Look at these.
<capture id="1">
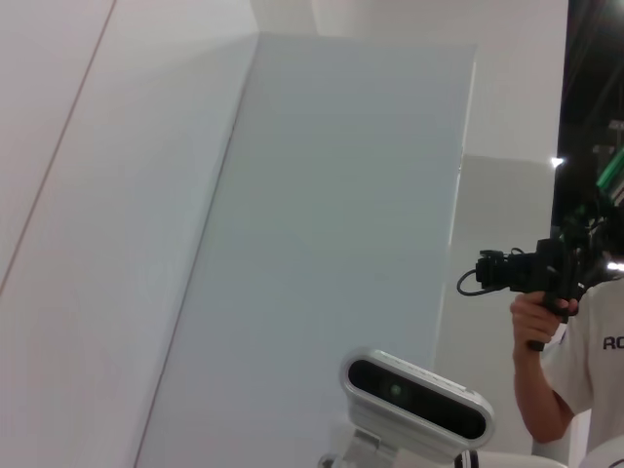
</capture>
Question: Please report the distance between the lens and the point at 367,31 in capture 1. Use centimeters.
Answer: Looks like 224.8 cm.

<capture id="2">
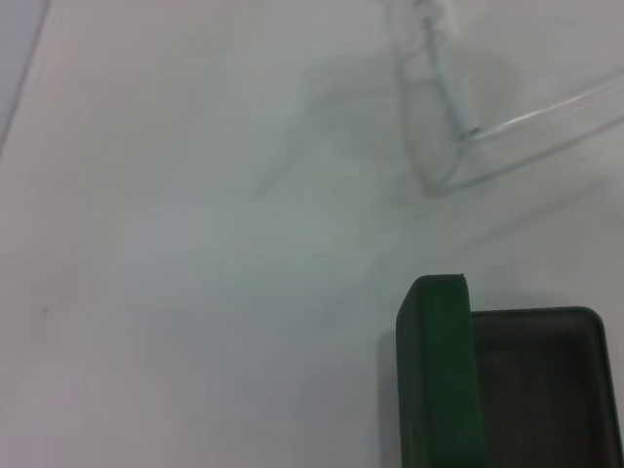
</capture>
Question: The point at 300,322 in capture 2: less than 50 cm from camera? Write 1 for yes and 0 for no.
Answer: 1

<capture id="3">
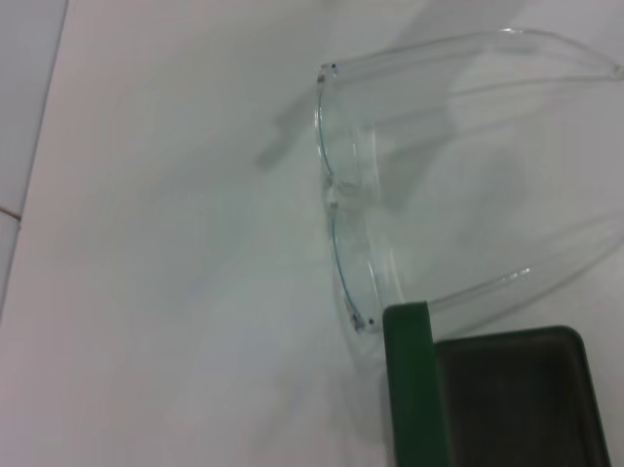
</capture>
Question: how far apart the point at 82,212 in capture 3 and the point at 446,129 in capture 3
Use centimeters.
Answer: About 25.1 cm, straight-line.

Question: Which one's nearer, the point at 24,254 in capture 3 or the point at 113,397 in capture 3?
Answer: Pretty sure it's the point at 113,397 in capture 3.

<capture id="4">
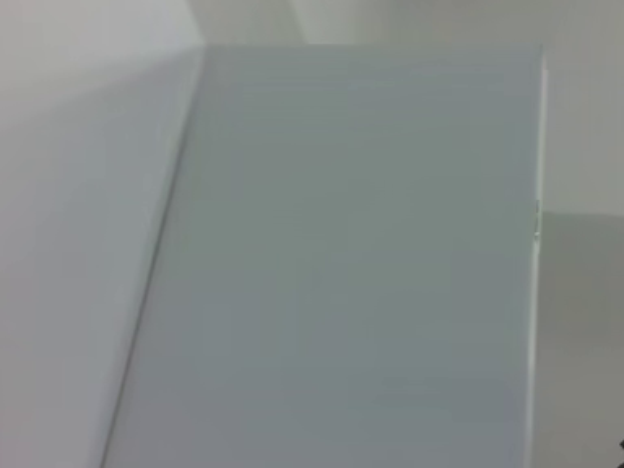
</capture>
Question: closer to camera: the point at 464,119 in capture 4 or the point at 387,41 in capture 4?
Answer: The point at 464,119 in capture 4 is closest.

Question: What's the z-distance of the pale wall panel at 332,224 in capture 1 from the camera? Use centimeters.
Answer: 92.1 cm, roughly.

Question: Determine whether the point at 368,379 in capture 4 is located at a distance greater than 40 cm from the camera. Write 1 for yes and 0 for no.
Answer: 1

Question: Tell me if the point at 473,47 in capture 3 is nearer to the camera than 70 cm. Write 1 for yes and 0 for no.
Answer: 1

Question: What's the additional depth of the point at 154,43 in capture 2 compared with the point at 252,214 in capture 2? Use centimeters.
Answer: 6.1 cm farther.

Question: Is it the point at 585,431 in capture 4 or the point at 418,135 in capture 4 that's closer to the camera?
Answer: the point at 418,135 in capture 4

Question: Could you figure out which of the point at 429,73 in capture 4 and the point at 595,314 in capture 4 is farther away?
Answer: That's the point at 595,314 in capture 4.

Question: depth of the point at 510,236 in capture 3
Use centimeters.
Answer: Around 28.3 cm.

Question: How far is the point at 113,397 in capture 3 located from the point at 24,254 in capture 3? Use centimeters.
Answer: Somewhere around 14.2 cm.

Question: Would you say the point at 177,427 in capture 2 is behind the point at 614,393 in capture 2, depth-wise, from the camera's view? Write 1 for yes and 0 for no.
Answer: 1

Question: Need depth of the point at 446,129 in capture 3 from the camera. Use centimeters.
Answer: Somewhere near 32.0 cm.

